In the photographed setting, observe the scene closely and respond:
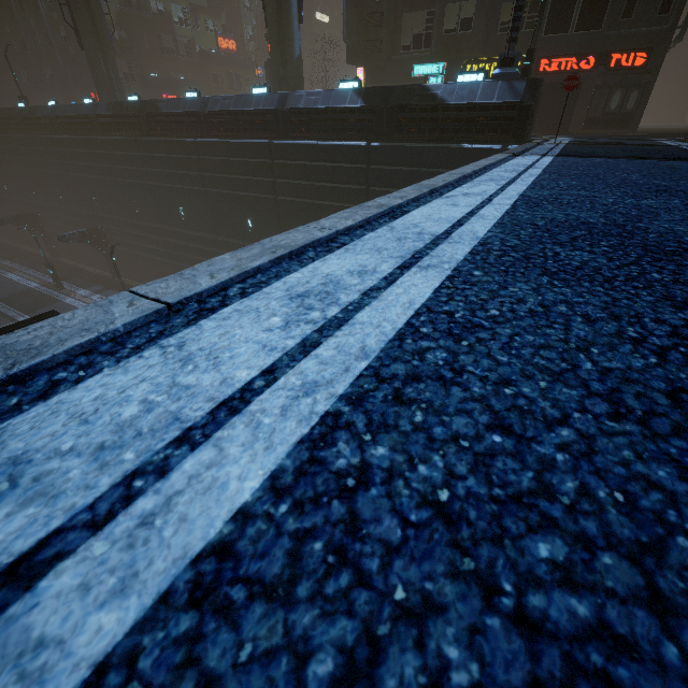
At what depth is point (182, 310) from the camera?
4.52 feet

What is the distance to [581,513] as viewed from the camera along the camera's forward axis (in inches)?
25.0

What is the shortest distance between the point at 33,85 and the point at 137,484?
6556 centimetres

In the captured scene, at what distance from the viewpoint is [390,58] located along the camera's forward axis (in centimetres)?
2308

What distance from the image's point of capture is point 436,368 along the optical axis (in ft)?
3.32

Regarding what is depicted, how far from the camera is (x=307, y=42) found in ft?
203

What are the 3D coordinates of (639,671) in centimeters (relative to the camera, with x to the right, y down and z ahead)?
(39, 43, 45)

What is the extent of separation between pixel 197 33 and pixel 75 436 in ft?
207

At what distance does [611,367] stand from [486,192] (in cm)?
304

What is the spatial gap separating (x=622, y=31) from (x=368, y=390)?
89.5 feet

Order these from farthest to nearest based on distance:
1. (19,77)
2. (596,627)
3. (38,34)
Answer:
(19,77), (38,34), (596,627)

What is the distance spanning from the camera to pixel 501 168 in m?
5.56

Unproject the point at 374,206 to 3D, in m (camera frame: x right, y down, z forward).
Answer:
(0.25, -1.13, 2.85)

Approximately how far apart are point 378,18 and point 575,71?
12.1m

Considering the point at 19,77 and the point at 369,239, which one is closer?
the point at 369,239

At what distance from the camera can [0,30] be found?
4116 cm

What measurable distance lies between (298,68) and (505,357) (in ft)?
83.7

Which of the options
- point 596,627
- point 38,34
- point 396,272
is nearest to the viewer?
point 596,627

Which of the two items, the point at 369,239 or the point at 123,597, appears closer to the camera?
the point at 123,597

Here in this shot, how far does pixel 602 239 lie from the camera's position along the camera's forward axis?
211 cm

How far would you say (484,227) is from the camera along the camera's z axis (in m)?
2.36

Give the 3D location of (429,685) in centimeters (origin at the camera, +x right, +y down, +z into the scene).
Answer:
(11, 44, 44)

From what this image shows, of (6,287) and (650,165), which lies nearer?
(650,165)
